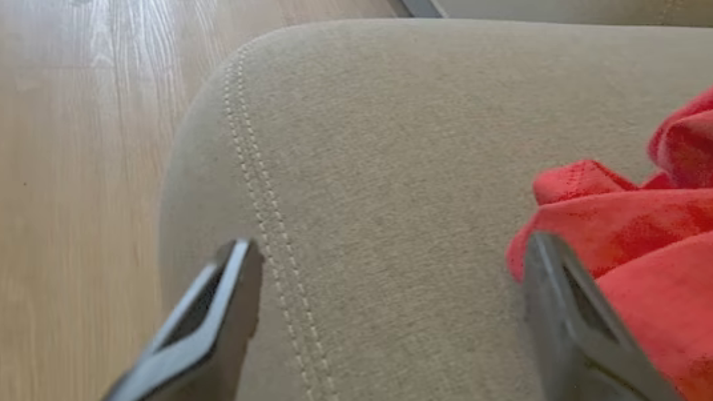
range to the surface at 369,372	21 centimeters.
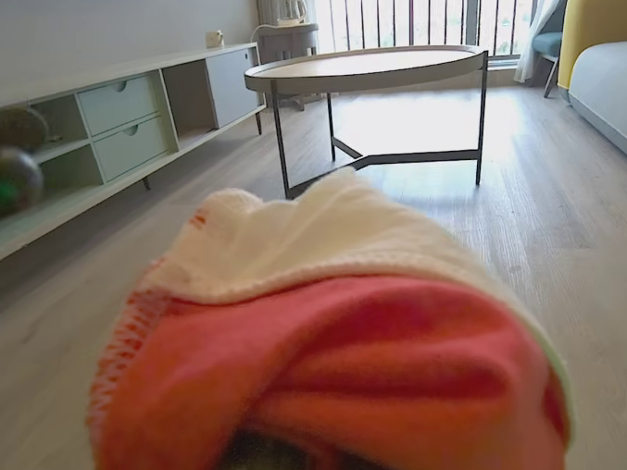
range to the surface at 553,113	235 centimeters.
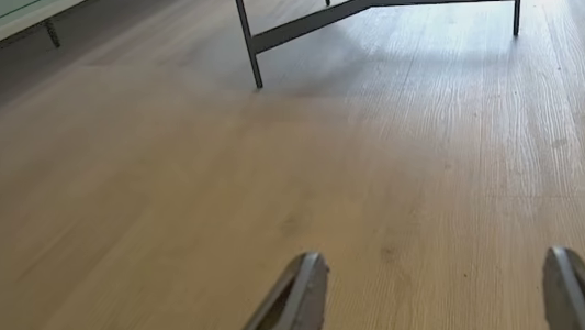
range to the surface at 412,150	98 centimeters.
